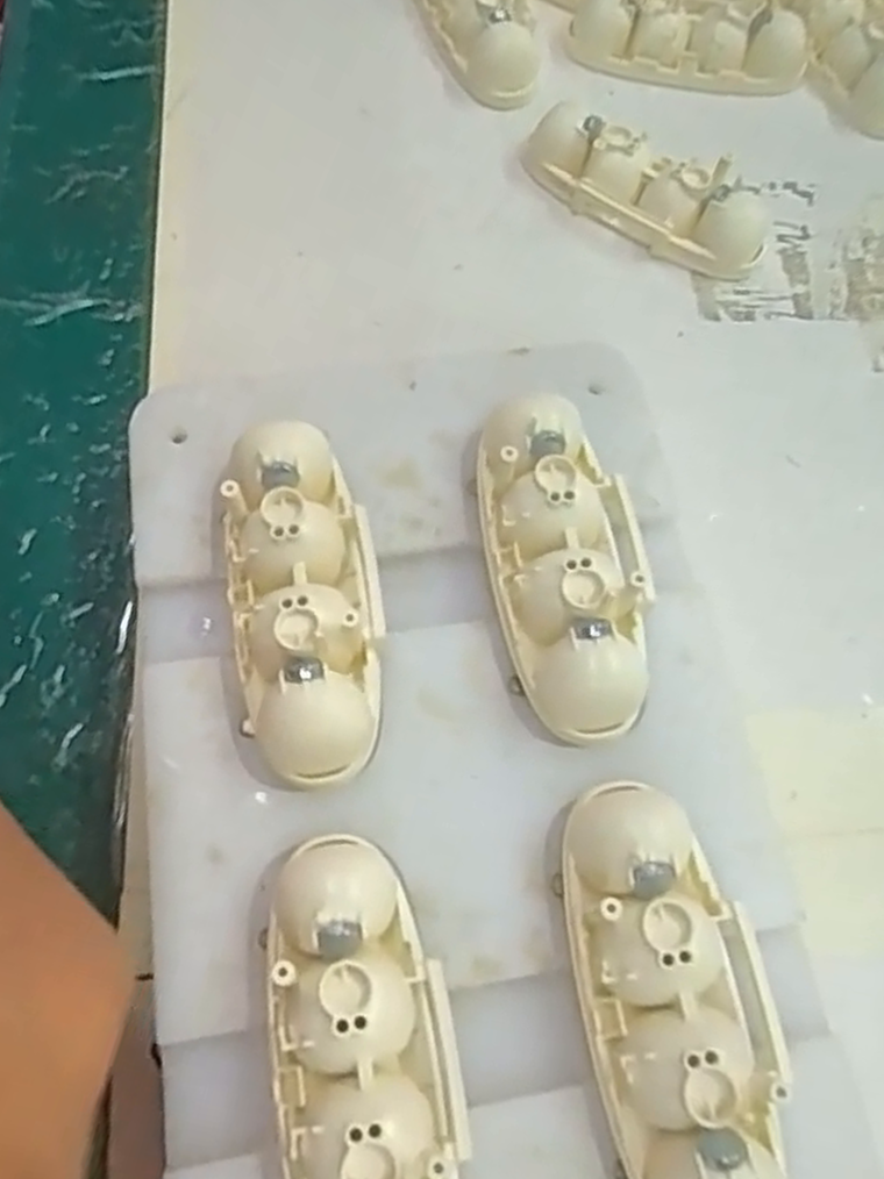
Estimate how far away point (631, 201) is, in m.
0.21
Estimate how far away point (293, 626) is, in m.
0.14
